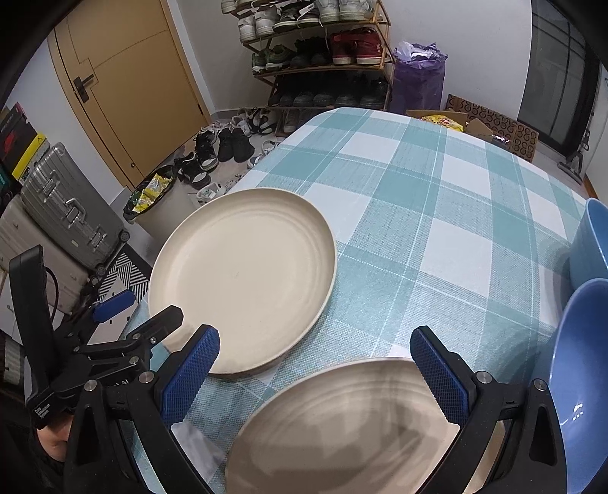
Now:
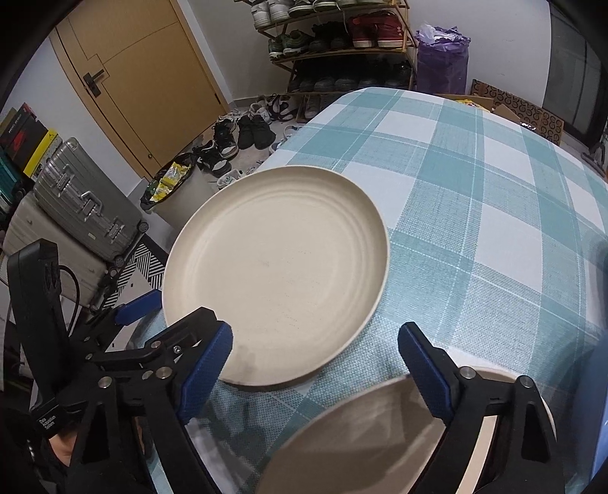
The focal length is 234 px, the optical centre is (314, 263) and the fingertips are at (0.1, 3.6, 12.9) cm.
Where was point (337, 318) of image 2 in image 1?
[294, 320]
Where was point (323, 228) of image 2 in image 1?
[285, 243]
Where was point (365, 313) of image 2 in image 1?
[314, 315]
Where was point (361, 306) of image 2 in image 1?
[313, 309]
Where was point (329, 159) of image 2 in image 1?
[295, 180]
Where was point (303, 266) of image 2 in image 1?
[267, 276]
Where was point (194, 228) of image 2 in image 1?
[175, 243]
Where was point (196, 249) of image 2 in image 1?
[176, 262]
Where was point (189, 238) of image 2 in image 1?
[170, 251]
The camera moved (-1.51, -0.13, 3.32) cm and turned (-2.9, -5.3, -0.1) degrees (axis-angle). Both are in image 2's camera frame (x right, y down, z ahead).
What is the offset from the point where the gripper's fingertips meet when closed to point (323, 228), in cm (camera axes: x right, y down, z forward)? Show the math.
Match in image 1: (285, 243)
Lens distortion: small
Corrected for the turn = (285, 243) rotated by (2.9, 5.3, 0.1) degrees = (307, 231)
Shift in x = 307 - 323 = -16 px
Pixels from centre = 307 - 314 = -7 px
Depth = (focal length × move right - pixels from centre × move ahead) / shift = (234 × (-1.51) - (-7) × 3.32) / (-16) = (-353.34 - (-23.24)) / (-16) = -330.1 / (-16) = 20.6 cm
Right of the camera = (x - centre x) × depth / focal length = (323 - 314) × 20.6 / 234 = 0.8 cm
Down from the camera = (y - centre y) × depth / focal length = (228 - 263) × 20.6 / 234 = -3.1 cm
Offset = (right, down, depth) - fingertips = (0.8, -3.1, 20.6) - (0.1, 3.6, 12.9) = (0.7, -6.7, 7.7) cm
Is that point where the fingertips would close? no
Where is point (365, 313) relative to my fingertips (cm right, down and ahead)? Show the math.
Match in image 1: (314, 315)
Lens distortion: too large to triangulate
Depth ≈ 14.0 cm
Right of the camera = (x - centre x) × depth / focal length = (365 - 314) × 14.0 / 234 = 3.1 cm
Down from the camera = (y - centre y) × depth / focal length = (313 - 263) × 14.0 / 234 = 3.0 cm
Offset = (right, down, depth) - fingertips = (3.1, 3.0, 14.0) - (0.1, 3.6, 12.9) = (3.0, -0.6, 1.1) cm
Is that point where the fingertips would close? maybe
